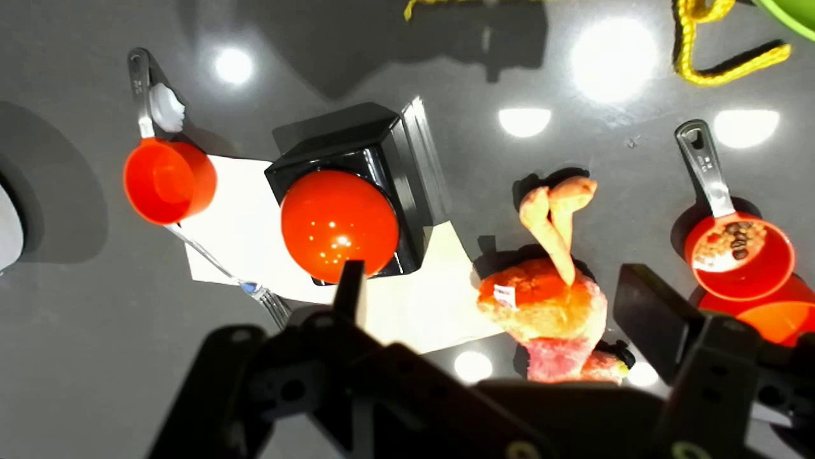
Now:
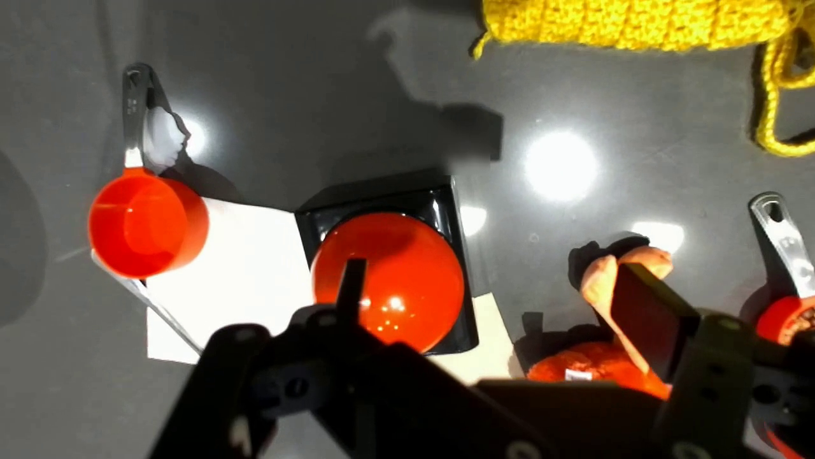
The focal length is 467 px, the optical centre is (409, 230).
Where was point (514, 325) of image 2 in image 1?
[471, 247]
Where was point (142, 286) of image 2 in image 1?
[177, 227]
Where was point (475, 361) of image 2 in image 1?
[444, 276]
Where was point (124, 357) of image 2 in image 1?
[176, 279]
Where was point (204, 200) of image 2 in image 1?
[209, 157]
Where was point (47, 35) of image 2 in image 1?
[64, 28]
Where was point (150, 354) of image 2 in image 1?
[194, 277]
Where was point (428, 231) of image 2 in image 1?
[364, 184]
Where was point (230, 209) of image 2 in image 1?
[230, 162]
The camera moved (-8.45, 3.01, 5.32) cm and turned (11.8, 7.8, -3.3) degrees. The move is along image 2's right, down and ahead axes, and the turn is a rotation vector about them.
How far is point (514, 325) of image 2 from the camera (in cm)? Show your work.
Match in image 1: (471, 247)
Lens distortion: small
Corrected for the turn = (471, 247) rotated by (-11.8, -7.8, 3.3) degrees = (404, 347)
Disparity in x = 404 - 514 = -110 px
Pixels from centre = 404 - 409 = -5 px
Depth = (focal length * move right - pixels from centre * move ahead) / disparity = (467 * (-8.45) - (-5) * 5.32) / (-110) = (-3946.15 - (-26.6)) / (-110) = -3919.55 / (-110) = 35.6 cm
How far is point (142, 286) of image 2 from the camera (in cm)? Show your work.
Match in image 1: (177, 227)
Lens distortion: small
Corrected for the turn = (177, 227) rotated by (-11.8, -7.8, 3.3) degrees = (84, 312)
Disparity in x = 84 - 142 = -58 px
Pixels from centre = 84 - 409 = -325 px
Depth = (focal length * move right - pixels from centre * move ahead) / disparity = (467 * (-8.45) - (-325) * 5.32) / (-58) = (-3946.15 - (-1729)) / (-58) = -2217.15 / (-58) = 38.2 cm
